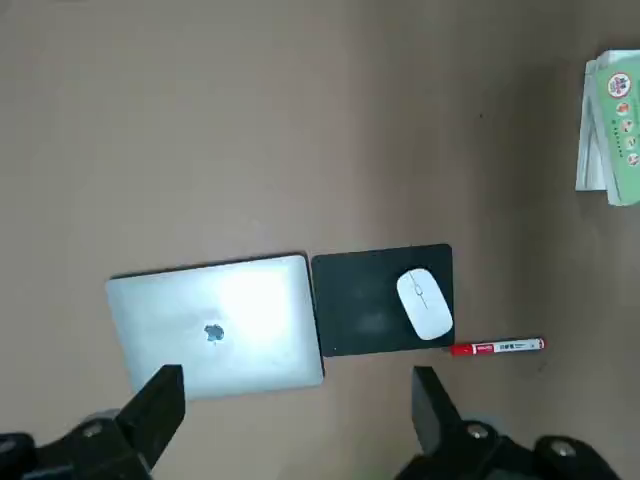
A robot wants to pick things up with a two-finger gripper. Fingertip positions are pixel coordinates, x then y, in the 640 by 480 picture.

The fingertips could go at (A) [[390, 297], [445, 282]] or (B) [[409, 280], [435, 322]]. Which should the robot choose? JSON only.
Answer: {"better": "A", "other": "too_narrow"}

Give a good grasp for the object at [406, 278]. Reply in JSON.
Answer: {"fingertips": [[398, 312], [447, 291]]}

